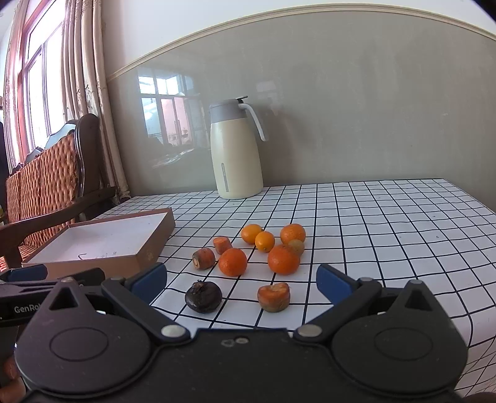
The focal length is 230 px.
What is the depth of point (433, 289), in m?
0.189
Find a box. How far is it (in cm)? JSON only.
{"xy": [123, 245], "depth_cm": 44.4}
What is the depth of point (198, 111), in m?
0.716
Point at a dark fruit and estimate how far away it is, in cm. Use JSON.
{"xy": [204, 295], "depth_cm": 24.2}
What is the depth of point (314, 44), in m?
0.525
